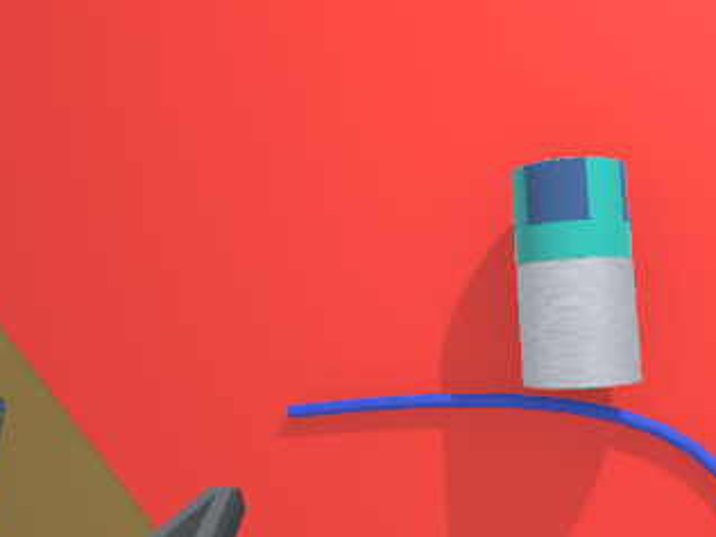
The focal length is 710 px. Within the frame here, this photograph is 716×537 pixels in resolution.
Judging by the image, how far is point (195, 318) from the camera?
0.263 m

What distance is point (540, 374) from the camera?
183 millimetres

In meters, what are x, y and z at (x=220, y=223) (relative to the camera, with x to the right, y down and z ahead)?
(-0.047, -0.016, 0.262)

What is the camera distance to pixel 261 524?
0.811 ft

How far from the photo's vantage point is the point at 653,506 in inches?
7.74

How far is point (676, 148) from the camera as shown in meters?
0.199

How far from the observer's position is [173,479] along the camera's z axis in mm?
262

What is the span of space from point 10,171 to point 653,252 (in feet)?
0.801

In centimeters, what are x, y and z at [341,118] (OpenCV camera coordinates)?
(-0.5, -5.2, 24.6)

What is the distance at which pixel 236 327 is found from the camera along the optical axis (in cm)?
25.6

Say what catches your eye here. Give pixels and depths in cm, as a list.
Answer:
- battery (574, 275): 17.8 cm

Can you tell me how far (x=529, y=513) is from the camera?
0.211 m
